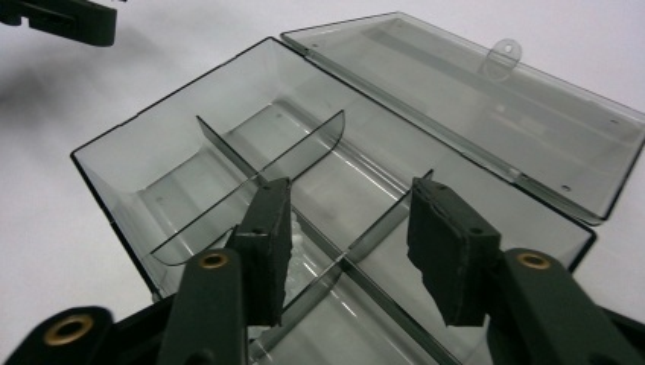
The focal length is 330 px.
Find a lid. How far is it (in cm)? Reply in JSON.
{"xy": [551, 136], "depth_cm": 18.7}
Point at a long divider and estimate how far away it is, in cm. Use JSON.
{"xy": [204, 231], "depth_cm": 15.8}
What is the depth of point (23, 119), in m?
0.24
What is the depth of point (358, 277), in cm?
13.8
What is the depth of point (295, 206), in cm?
17.6
